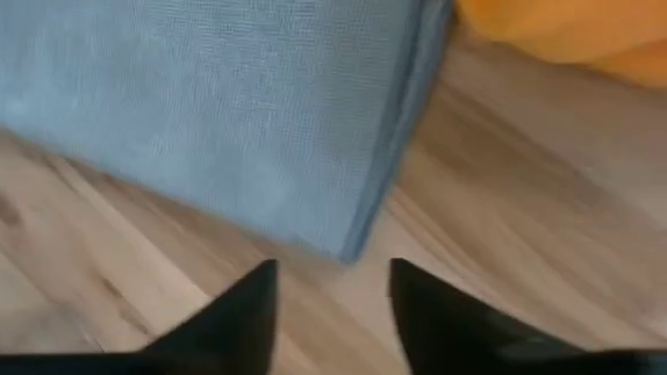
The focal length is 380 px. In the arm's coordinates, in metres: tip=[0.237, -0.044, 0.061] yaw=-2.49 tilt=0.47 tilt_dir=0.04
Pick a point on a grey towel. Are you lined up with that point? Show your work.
Grey towel: at (239, 102)
Spot straight below the gripper: (387, 234)
Offset right in the picture ≈ -0.078 m
Offset up in the picture ≈ 0.067 m
Picture right, in the arm's axes = (cos(yaw), sin(yaw)) = (cos(-2.49), sin(-2.49)) = (-0.795, -0.606)
Picture up, in the arm's axes = (-sin(yaw), cos(yaw)) = (0.606, -0.795)
Move = offset right × picture right + offset up × picture up = -0.078 × (-0.795, -0.606) + 0.067 × (0.606, -0.795) = (0.103, -0.006) m
New position = tip + move = (0.237, -0.044) + (0.103, -0.006) = (0.340, -0.050) m
Distance to move = √(0.103² + (-0.006)²) = 0.103 m
Lined up (within 0.02 m)? 0.103 ≥ 0.02, so no
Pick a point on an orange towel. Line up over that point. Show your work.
Orange towel: at (601, 34)
Spot straight below the gripper: (387, 234)
Offset right in the picture ≈ 0.068 m
Offset up in the picture ≈ 0.070 m
Picture right, in the arm's axes = (cos(yaw), sin(yaw)) = (cos(-2.49), sin(-2.49)) = (-0.795, -0.606)
Picture up, in the arm's axes = (-sin(yaw), cos(yaw)) = (0.606, -0.795)
Move = offset right × picture right + offset up × picture up = 0.068 × (-0.795, -0.606) + 0.070 × (0.606, -0.795) = (-0.012, -0.097) m
New position = tip + move = (0.237, -0.044) + (-0.012, -0.097) = (0.225, -0.141) m
Distance to move = √((-0.012)² + (-0.097)²) = 0.098 m
Lined up before moving (within 0.02 m)? 0.098 ≥ 0.02, so no
